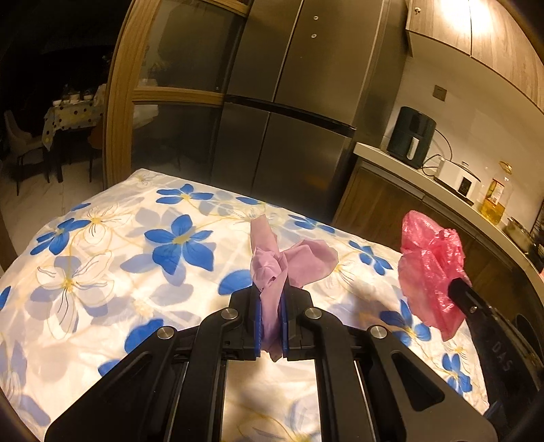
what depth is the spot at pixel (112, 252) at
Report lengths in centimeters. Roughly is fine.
19 centimeters or so.
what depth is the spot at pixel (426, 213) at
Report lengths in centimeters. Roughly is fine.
65 centimeters or so.
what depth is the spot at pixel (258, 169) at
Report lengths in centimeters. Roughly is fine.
95 centimeters or so.
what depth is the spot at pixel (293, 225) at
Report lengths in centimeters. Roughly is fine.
36 centimeters or so.
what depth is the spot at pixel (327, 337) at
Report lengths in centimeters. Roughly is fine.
6 centimeters or so.
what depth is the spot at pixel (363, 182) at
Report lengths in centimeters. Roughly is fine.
79 centimeters or so.
